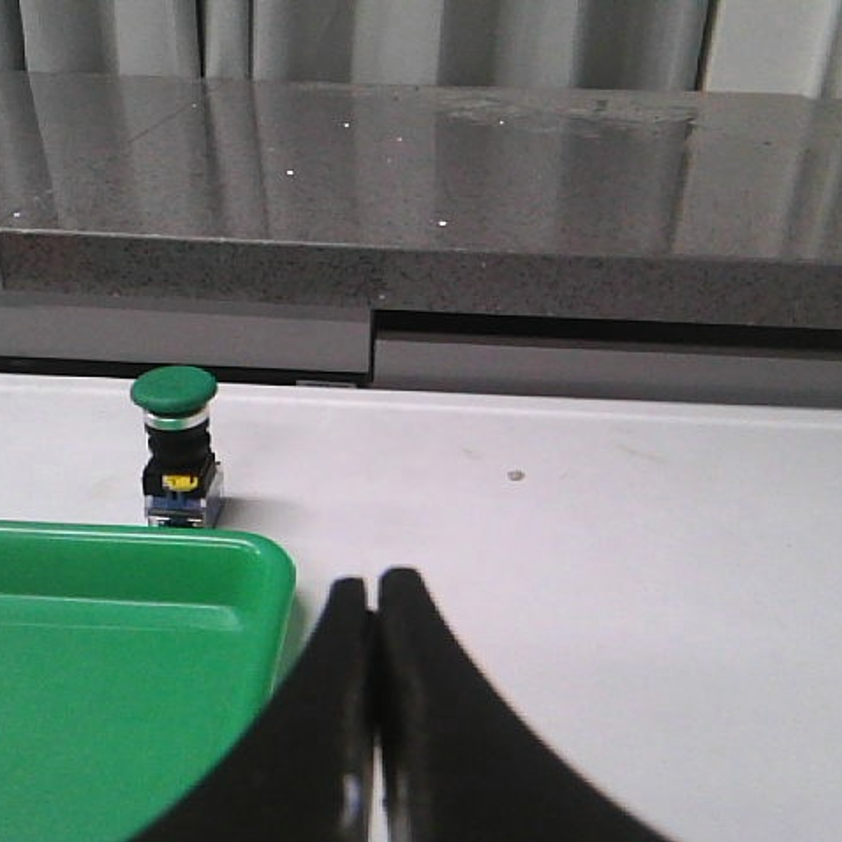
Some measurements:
[INFO] the green button axial distance ahead of gripper: 0.264 m
[INFO] L/R offset from the jaws to the green button: 0.092 m left
